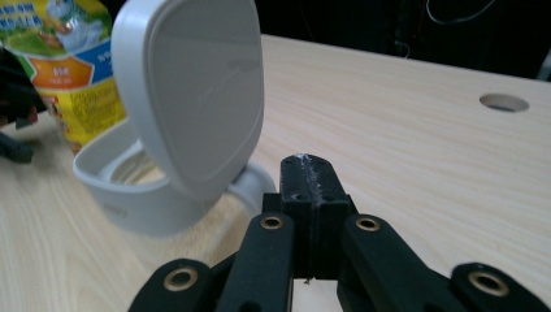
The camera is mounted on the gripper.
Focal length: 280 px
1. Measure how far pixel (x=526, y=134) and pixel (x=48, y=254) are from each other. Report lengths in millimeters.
About 467 mm.
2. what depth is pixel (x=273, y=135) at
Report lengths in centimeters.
About 33.9 cm.
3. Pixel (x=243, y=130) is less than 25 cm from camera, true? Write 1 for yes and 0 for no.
1
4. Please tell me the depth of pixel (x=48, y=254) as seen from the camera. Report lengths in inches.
About 9.3 in.
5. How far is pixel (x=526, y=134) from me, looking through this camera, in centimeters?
About 28.9 cm.
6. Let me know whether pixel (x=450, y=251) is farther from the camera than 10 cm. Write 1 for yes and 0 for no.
1
